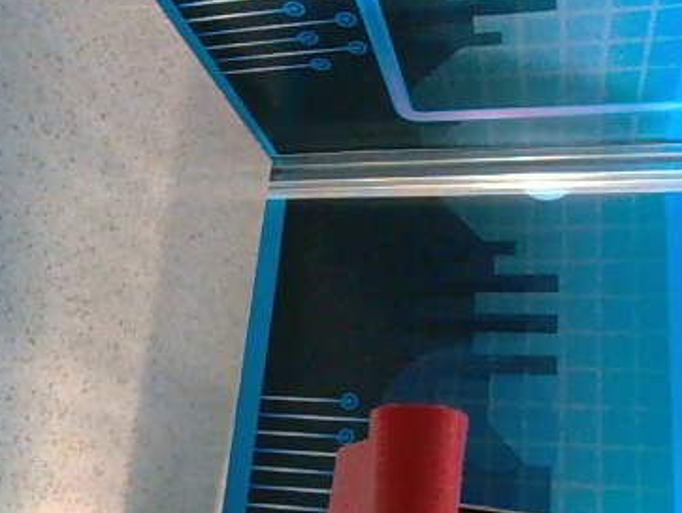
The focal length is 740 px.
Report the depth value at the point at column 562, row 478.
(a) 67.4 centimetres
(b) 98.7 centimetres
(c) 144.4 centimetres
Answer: a
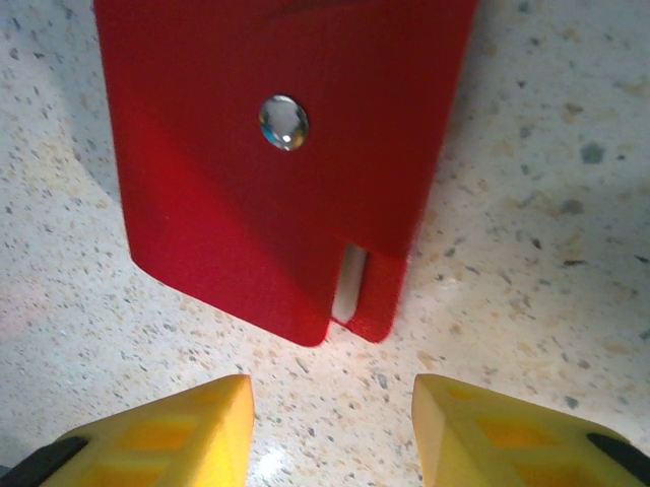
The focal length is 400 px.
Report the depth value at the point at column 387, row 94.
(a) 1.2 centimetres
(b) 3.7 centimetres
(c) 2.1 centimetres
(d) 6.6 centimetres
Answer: d
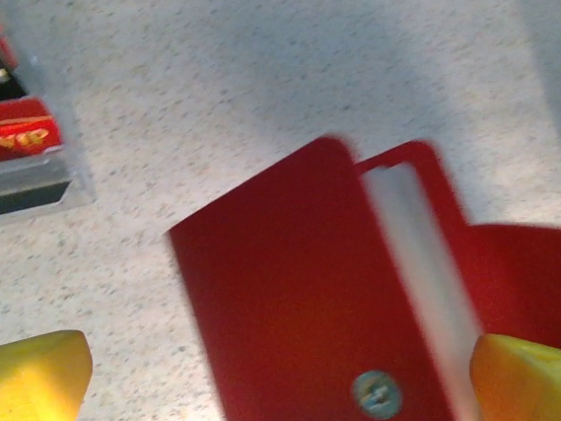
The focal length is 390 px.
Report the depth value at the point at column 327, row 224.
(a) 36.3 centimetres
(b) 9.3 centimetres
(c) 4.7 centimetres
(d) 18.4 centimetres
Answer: b
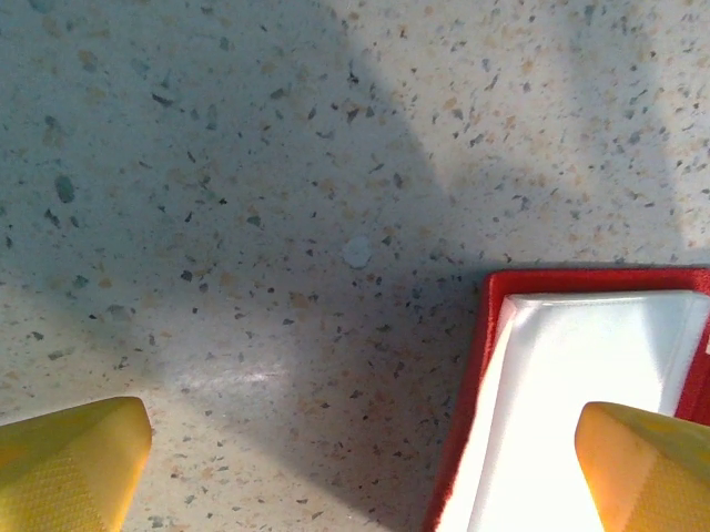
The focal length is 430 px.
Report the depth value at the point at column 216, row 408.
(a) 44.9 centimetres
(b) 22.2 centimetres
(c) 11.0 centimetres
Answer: c
